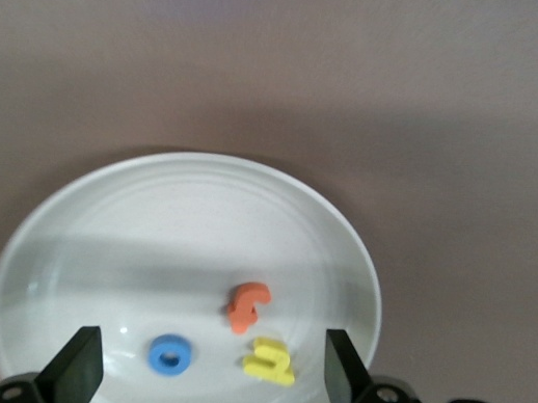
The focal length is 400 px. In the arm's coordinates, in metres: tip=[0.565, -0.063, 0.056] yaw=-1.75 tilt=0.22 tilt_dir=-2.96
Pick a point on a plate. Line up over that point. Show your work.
Plate: at (65, 244)
Going straight down, the gripper lands at: (213, 270)
Offset right in the image ≈ -0.074 m
Offset up in the image ≈ 0.021 m
Image right, in the arm's axes = (cos(yaw), sin(yaw)) = (cos(-1.75), sin(-1.75)) = (-0.178, -0.984)
Image up, in the arm's axes = (-sin(yaw), cos(yaw)) = (0.984, -0.178)
Move = offset right × image right + offset up × image up = -0.074 × (-0.178, -0.984) + 0.021 × (0.984, -0.178) = (0.034, 0.069) m
Target = tip + move = (0.565, -0.063) + (0.034, 0.069) = (0.599, 0.006) m
Distance to move = √(0.034² + 0.069²) = 0.077 m
Lined up to begin with (within 0.02 m)? 0.077 ≥ 0.02, so no
